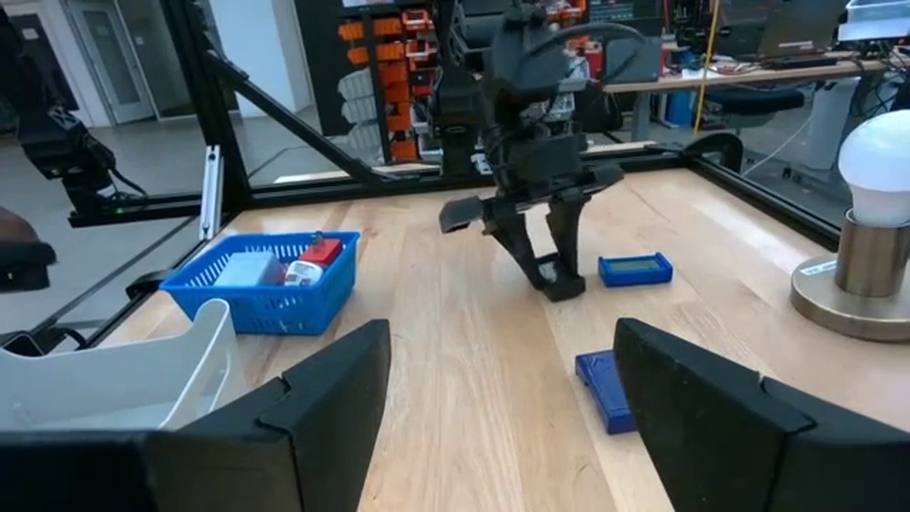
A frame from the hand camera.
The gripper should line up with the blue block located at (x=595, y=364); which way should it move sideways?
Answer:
right
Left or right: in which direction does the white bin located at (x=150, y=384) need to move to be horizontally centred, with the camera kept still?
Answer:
right
